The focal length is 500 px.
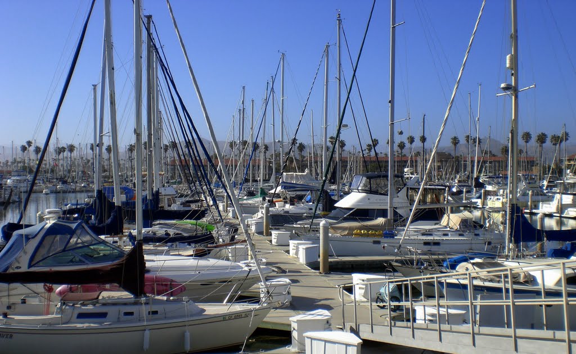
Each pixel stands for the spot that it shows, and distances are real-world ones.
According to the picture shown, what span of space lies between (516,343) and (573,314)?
11.2ft

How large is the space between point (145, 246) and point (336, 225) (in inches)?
309

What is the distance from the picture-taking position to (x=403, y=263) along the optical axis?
50.6ft

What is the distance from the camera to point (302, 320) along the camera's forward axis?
364 inches

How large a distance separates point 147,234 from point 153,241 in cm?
74

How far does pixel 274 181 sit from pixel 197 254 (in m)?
26.1

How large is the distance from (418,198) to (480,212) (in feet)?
92.3

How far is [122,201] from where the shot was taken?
26.6 metres

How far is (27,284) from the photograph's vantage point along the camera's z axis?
32.9 ft

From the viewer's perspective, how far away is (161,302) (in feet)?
33.3

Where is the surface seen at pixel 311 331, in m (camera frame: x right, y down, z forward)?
(0.38, 2.48, 8.01)

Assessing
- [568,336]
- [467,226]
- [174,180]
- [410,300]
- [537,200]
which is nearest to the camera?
[568,336]

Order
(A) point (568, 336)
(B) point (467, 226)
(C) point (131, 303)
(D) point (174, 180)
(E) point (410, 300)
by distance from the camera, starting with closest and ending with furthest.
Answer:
(A) point (568, 336) < (E) point (410, 300) < (C) point (131, 303) < (B) point (467, 226) < (D) point (174, 180)

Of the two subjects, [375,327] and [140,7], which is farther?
[140,7]

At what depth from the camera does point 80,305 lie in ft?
32.6

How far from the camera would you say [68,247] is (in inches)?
395

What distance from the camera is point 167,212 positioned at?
68.7 ft

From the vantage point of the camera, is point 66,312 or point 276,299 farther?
point 276,299

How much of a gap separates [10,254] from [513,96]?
12.5 meters

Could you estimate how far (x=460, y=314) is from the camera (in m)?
9.50

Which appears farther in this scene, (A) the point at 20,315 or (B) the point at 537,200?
(B) the point at 537,200

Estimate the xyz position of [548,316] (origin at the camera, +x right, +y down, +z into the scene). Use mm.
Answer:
(4867, 2615, 9344)

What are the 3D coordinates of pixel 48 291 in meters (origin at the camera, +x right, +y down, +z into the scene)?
(-5.00, 2.39, 10.44)
